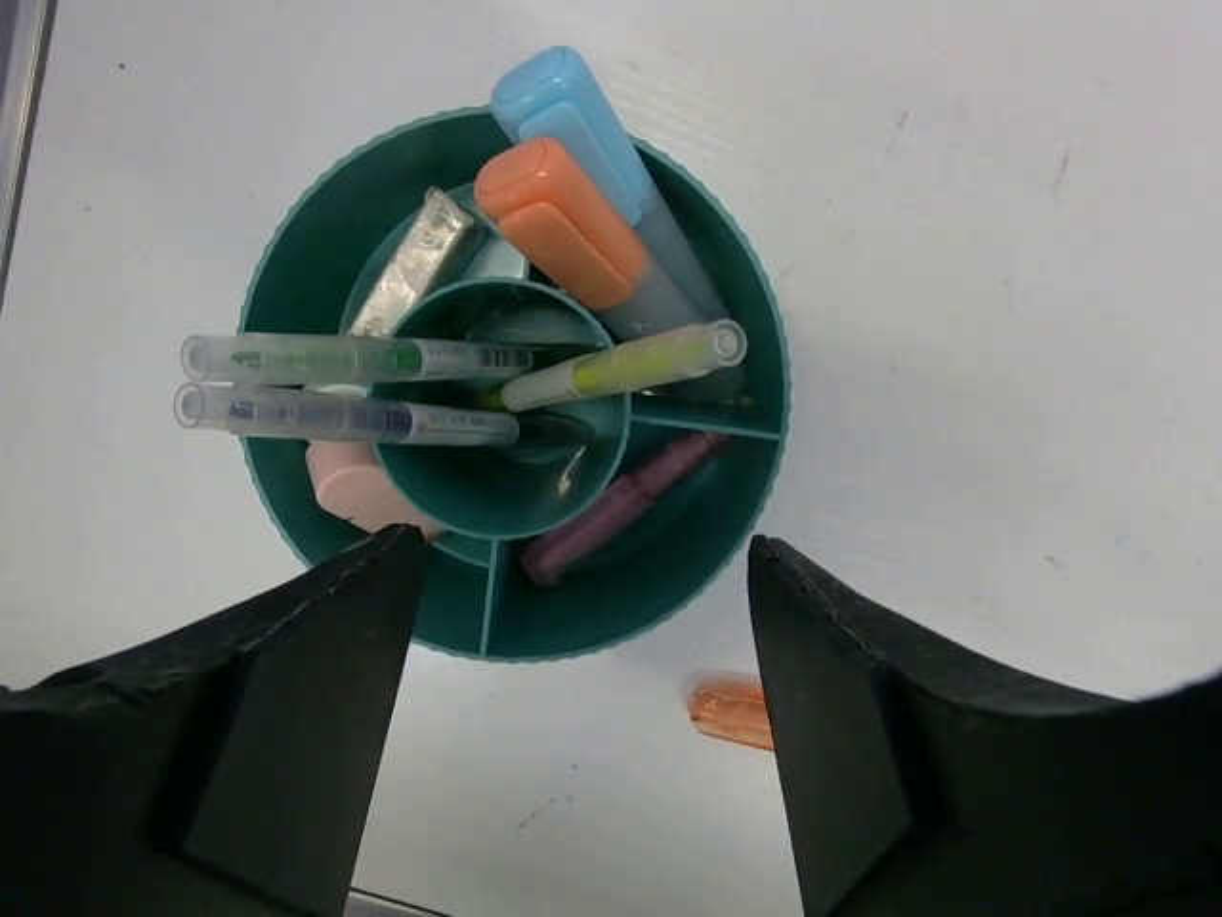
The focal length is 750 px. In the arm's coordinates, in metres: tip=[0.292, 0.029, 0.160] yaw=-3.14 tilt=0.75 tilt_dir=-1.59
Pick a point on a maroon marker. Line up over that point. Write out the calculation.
Maroon marker: pixel (621, 501)
Where the gripper would land: (583, 518)
Error right in the picture ≈ 0.012 m
Error up in the picture ≈ -0.008 m (as if seen from straight overhead; perspective puts the point's pixel above the landing spot)
Picture right, in the arm's axes = (cos(yaw), sin(yaw)) = (cos(-3.14), sin(-3.14)) = (-1.000, -0.002)
Picture up, in the arm's axes = (-sin(yaw), cos(yaw)) = (0.002, -1.000)
Move = error right × picture right + error up × picture up = 0.012 × (-1.000, -0.002) + (-0.008) × (0.002, -1.000) = (-0.012, 0.008) m
Target = tip + move = (0.292, 0.029) + (-0.012, 0.008) = (0.280, 0.037) m
Distance to move = √((-0.012)² + 0.008²) = 0.014 m
Already lined up (within 0.02 m)? 0.014 < 0.02, so yes
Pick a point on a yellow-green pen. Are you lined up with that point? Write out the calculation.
Yellow-green pen: pixel (631, 363)
Where the gripper would land: (583, 518)
Error right in the picture ≈ 0.010 m
Error up in the picture ≈ 0.037 m
Picture right, in the arm's axes = (cos(yaw), sin(yaw)) = (cos(-3.14), sin(-3.14)) = (-1.000, -0.002)
Picture up, in the arm's axes = (-sin(yaw), cos(yaw)) = (0.002, -1.000)
Move = error right × picture right + error up × picture up = 0.010 × (-1.000, -0.002) + 0.037 × (0.002, -1.000) = (-0.010, -0.037) m
Target = tip + move = (0.292, 0.029) + (-0.010, -0.037) = (0.282, -0.008) m
Distance to move = √((-0.010)² + (-0.037)²) = 0.038 m
Lined up (within 0.02 m)? 0.038 ≥ 0.02, so no
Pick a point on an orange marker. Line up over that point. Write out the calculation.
Orange marker: pixel (554, 220)
Where the gripper would land: (583, 518)
Error right in the picture ≈ -0.006 m
Error up in the picture ≈ 0.068 m
Picture right, in the arm's axes = (cos(yaw), sin(yaw)) = (cos(-3.14), sin(-3.14)) = (-1.000, -0.002)
Picture up, in the arm's axes = (-sin(yaw), cos(yaw)) = (0.002, -1.000)
Move = error right × picture right + error up × picture up = -0.006 × (-1.000, -0.002) + 0.068 × (0.002, -1.000) = (0.006, -0.068) m
Target = tip + move = (0.292, 0.029) + (0.006, -0.068) = (0.298, -0.039) m
Distance to move = √(0.006² + (-0.068)²) = 0.068 m
Already lined up (within 0.02 m)? 0.068 ≥ 0.02, so no
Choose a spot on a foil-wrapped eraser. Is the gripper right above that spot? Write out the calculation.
Foil-wrapped eraser: pixel (421, 258)
Where the gripper would land: (583, 518)
Error right in the picture ≈ -0.051 m
Error up in the picture ≈ 0.068 m
Picture right, in the arm's axes = (cos(yaw), sin(yaw)) = (cos(-3.14), sin(-3.14)) = (-1.000, -0.002)
Picture up, in the arm's axes = (-sin(yaw), cos(yaw)) = (0.002, -1.000)
Move = error right × picture right + error up × picture up = -0.051 × (-1.000, -0.002) + 0.068 × (0.002, -1.000) = (0.051, -0.068) m
Target = tip + move = (0.292, 0.029) + (0.051, -0.068) = (0.343, -0.039) m
Distance to move = √(0.051² + (-0.068)²) = 0.085 m
Lined up (within 0.02 m)? 0.085 ≥ 0.02, so no
